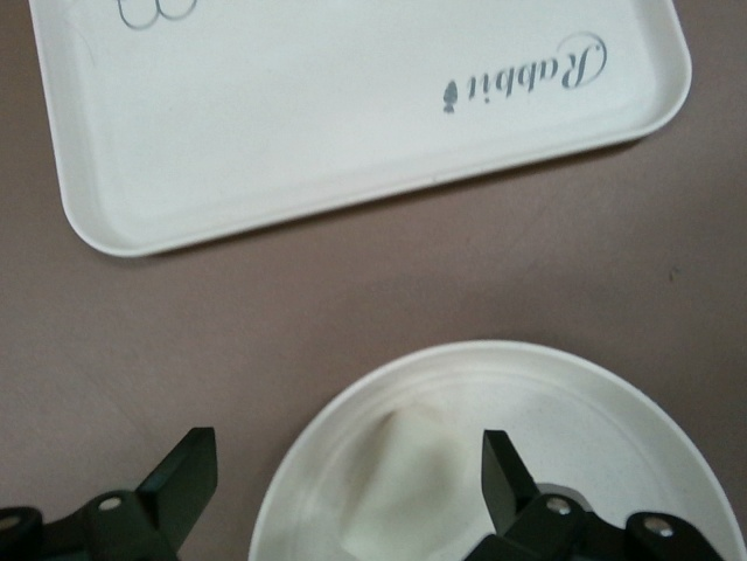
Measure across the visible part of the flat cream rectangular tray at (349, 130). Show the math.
True span ≈ 29.1 cm
Edges: (50, 128), (657, 128)
Apparent span = 657 − 50 = 607 px
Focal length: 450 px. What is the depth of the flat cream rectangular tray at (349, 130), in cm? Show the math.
Distance from the camera = focal length × true span ÷ apparent span = 450 × 29.1 ÷ 607 = 21.6 cm
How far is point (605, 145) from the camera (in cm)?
21.6
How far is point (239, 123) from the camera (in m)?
0.22
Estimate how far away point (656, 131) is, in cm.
21.8
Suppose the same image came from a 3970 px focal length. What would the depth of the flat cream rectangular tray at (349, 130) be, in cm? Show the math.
Distance from the camera = focal length × true span ÷ apparent span = 3970 × 29.1 ÷ 607 = 190.3 cm
